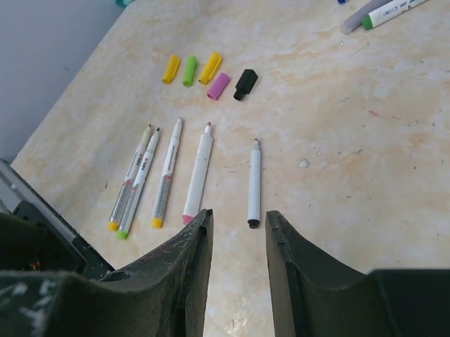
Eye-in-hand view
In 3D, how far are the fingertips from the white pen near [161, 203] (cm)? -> 17.7 centimeters.
